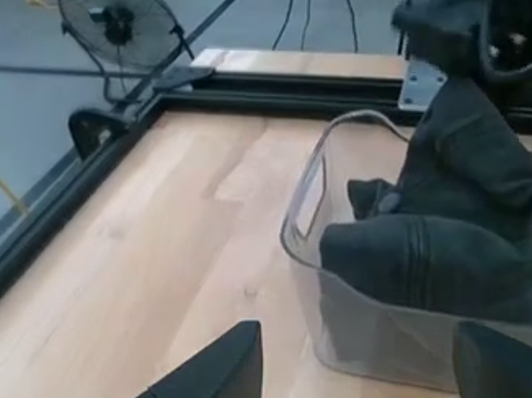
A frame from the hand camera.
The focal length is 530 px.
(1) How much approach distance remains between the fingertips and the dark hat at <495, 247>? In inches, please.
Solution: 6.8 inches forward.
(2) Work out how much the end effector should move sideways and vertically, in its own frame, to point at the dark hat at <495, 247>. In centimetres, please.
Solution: You'd move 9.3 centimetres right and 4.3 centimetres down.
